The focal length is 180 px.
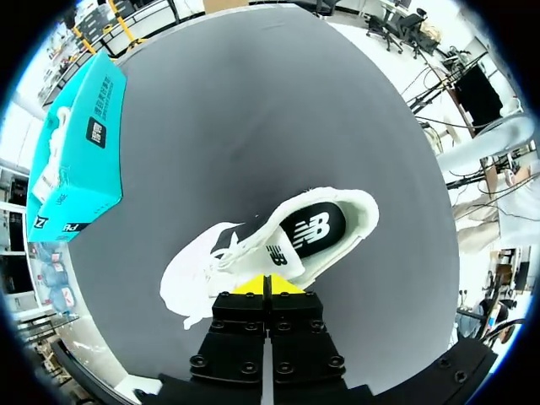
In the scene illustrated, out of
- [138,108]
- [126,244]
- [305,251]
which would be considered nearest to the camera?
[305,251]

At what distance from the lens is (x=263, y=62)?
297mm

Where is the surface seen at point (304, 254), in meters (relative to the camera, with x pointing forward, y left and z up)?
(0.213, -0.045, -0.059)

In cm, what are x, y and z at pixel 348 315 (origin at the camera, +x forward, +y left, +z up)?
(24.1, -13.7, -18.5)

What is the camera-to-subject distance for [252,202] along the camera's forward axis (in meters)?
0.259

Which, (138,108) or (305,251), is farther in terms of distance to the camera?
(138,108)

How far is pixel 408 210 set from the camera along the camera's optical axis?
26.5 centimetres

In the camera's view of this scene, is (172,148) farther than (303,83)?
No

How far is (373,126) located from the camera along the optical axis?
28.3 cm

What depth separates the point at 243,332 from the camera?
0.201 ft

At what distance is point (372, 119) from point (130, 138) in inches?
19.69

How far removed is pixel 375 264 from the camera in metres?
0.252

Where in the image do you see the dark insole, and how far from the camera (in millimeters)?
(314, 232), 216 millimeters

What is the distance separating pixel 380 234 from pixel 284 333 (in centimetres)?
27.0

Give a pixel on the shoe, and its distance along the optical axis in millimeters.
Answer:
[278,240], 154 millimeters

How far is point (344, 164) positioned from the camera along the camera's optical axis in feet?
0.887

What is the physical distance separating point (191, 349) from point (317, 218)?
0.320m

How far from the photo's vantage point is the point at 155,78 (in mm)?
290

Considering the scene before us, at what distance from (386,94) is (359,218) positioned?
1.204 feet
